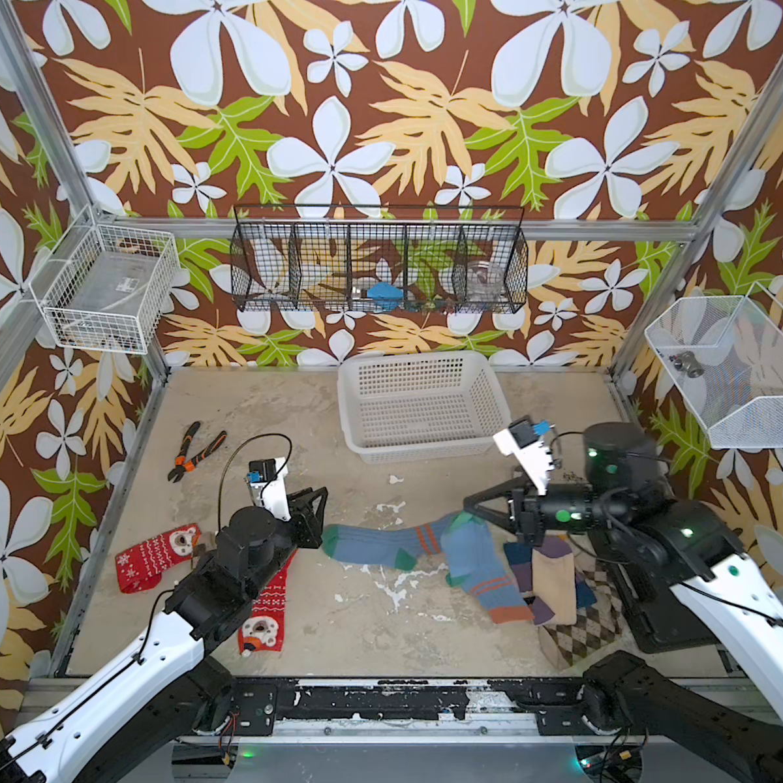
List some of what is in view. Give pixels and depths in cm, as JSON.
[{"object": "black metal base rail", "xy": [273, 708], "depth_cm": 75.3}, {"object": "orange black cutting pliers", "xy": [183, 461], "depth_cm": 104.3}]
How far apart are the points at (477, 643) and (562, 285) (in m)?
0.77
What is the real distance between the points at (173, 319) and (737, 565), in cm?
112.8
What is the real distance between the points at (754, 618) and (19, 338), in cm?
95.5
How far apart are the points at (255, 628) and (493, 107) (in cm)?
97.0
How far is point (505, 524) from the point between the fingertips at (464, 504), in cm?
6.1
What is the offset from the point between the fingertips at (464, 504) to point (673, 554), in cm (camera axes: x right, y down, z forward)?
16.3, 1.5, -18.0
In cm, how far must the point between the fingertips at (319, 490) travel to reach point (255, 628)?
27.9
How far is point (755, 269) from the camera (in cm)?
82.6
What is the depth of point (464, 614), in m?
0.85
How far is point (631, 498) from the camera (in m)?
0.50
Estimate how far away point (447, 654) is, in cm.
81.0
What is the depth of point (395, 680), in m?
0.79
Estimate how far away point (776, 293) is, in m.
0.78
